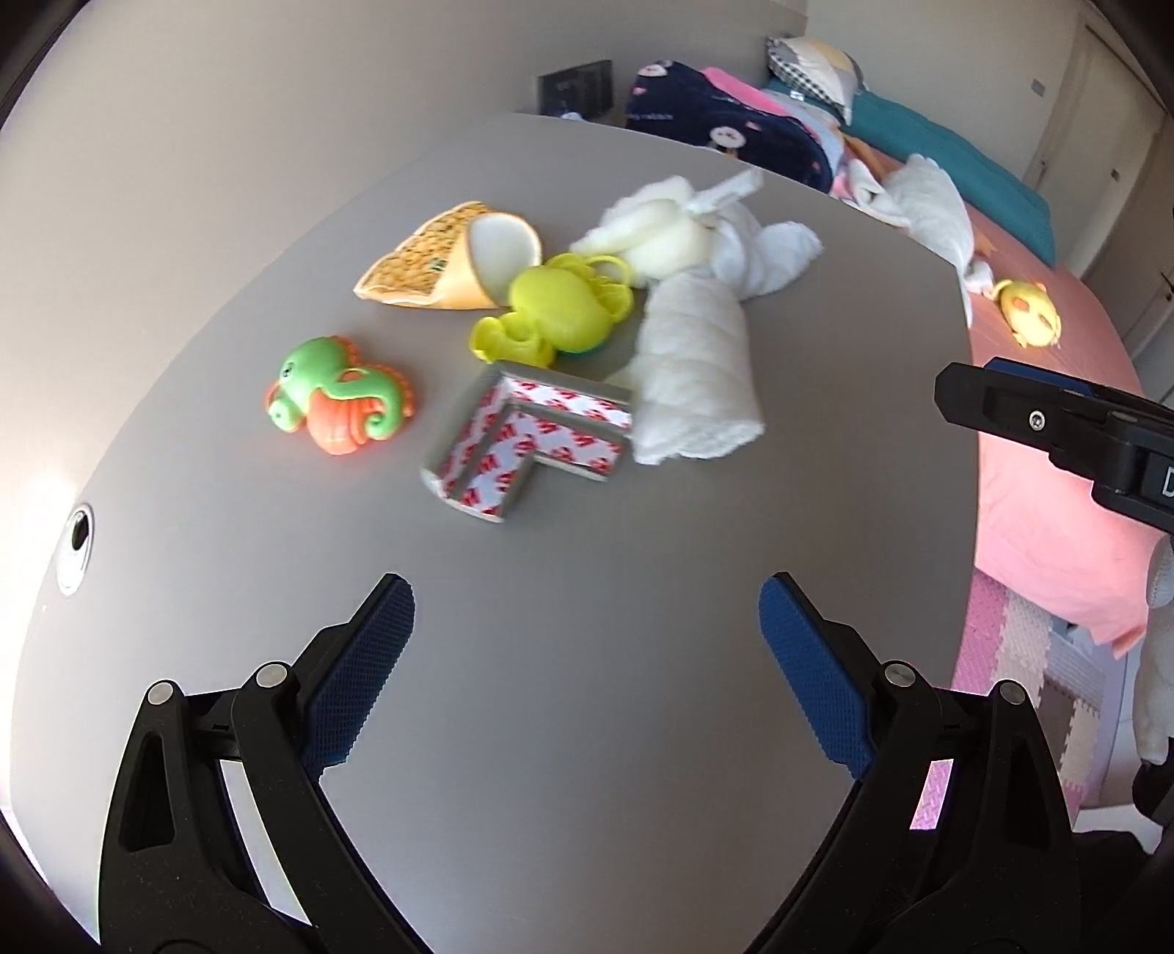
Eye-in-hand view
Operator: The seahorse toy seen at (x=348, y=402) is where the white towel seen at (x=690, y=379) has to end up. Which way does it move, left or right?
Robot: Left
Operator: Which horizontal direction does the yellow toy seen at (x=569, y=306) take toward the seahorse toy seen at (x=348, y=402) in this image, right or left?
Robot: Left
